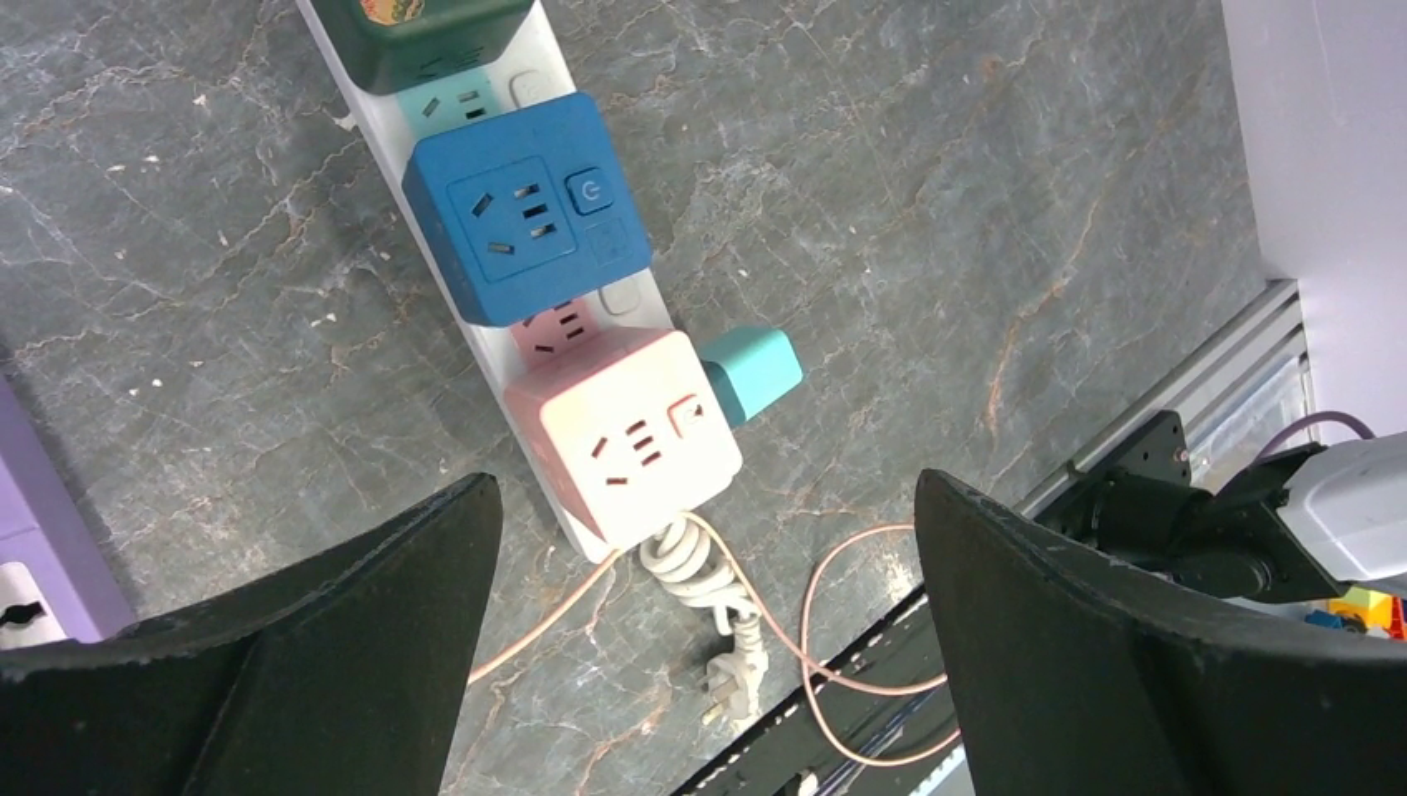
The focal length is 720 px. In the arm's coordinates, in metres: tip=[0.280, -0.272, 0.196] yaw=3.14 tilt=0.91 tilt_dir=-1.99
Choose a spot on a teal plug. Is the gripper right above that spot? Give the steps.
Teal plug: pixel (749, 357)
Where the gripper would land: (570, 438)
Error right in the picture ≈ 0.075 m
Error up in the picture ≈ 0.025 m
Picture right, in the arm's axes = (cos(yaw), sin(yaw)) = (cos(3.14), sin(3.14)) = (-1.000, 0.002)
Picture up, in the arm's axes = (-sin(yaw), cos(yaw)) = (-0.002, -1.000)
Move = error right × picture right + error up × picture up = 0.075 × (-1.000, 0.002) + 0.025 × (-0.002, -1.000) = (-0.075, -0.025) m
Target = tip + move = (0.280, -0.272) + (-0.075, -0.025) = (0.205, -0.297) m
Distance to move = √((-0.075)² + (-0.025)²) = 0.079 m
Lined up (within 0.02 m)? 0.079 ≥ 0.02, so no
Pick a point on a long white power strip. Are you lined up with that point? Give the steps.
Long white power strip: pixel (530, 78)
Where the gripper would land: (570, 438)
Error right in the picture ≈ 0.003 m
Error up in the picture ≈ 0.132 m
Picture right, in the arm's axes = (cos(yaw), sin(yaw)) = (cos(3.14), sin(3.14)) = (-1.000, 0.002)
Picture up, in the arm's axes = (-sin(yaw), cos(yaw)) = (-0.002, -1.000)
Move = error right × picture right + error up × picture up = 0.003 × (-1.000, 0.002) + 0.132 × (-0.002, -1.000) = (-0.003, -0.132) m
Target = tip + move = (0.280, -0.272) + (-0.003, -0.132) = (0.277, -0.404) m
Distance to move = √((-0.003)² + (-0.132)²) = 0.132 m
Lined up (within 0.02 m)? 0.132 ≥ 0.02, so no
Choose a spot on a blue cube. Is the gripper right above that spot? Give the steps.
Blue cube: pixel (515, 181)
Where the gripper would land: (570, 438)
Error right in the picture ≈ -0.016 m
Error up in the picture ≈ 0.081 m
Picture right, in the arm's axes = (cos(yaw), sin(yaw)) = (cos(3.14), sin(3.14)) = (-1.000, 0.002)
Picture up, in the arm's axes = (-sin(yaw), cos(yaw)) = (-0.002, -1.000)
Move = error right × picture right + error up × picture up = -0.016 × (-1.000, 0.002) + 0.081 × (-0.002, -1.000) = (0.016, -0.081) m
Target = tip + move = (0.280, -0.272) + (0.016, -0.081) = (0.296, -0.353) m
Distance to move = √(0.016² + (-0.081)²) = 0.083 m
Lined up (within 0.02 m)? 0.083 ≥ 0.02, so no
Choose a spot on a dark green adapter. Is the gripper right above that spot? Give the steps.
Dark green adapter: pixel (407, 42)
Where the gripper would land: (570, 438)
Error right in the picture ≈ -0.045 m
Error up in the picture ≈ 0.119 m
Picture right, in the arm's axes = (cos(yaw), sin(yaw)) = (cos(3.14), sin(3.14)) = (-1.000, 0.002)
Picture up, in the arm's axes = (-sin(yaw), cos(yaw)) = (-0.002, -1.000)
Move = error right × picture right + error up × picture up = -0.045 × (-1.000, 0.002) + 0.119 × (-0.002, -1.000) = (0.045, -0.119) m
Target = tip + move = (0.280, -0.272) + (0.045, -0.119) = (0.325, -0.391) m
Distance to move = √(0.045² + (-0.119)²) = 0.127 m
Lined up (within 0.02 m)? 0.127 ≥ 0.02, so no
